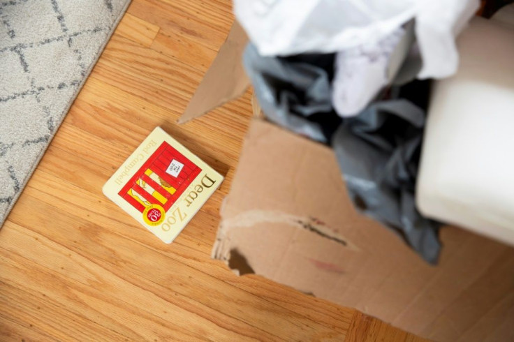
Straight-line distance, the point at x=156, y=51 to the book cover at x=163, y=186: 0.29 metres.
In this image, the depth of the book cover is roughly 1.32 metres.
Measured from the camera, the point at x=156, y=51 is 1.42 metres away.
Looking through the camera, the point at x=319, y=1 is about 0.86 metres away.
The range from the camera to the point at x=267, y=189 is 0.92 metres.
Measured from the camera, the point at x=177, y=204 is 1.32 metres away.
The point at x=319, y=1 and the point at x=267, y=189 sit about 0.25 metres from each other.
